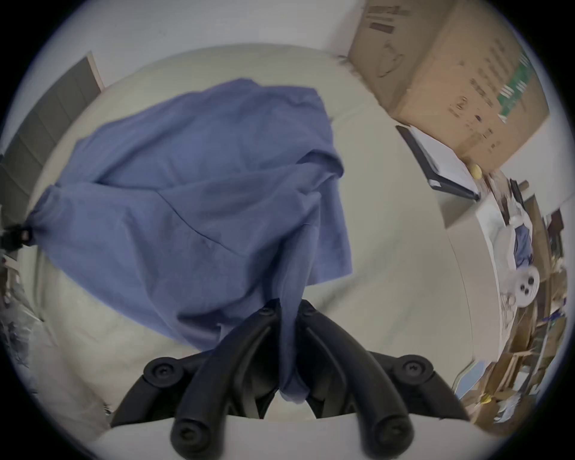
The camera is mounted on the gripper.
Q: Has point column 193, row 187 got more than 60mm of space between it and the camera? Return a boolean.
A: True
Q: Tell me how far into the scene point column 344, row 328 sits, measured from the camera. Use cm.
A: 13.6cm
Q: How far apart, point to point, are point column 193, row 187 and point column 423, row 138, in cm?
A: 42.6cm
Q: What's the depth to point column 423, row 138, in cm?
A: 25.3cm
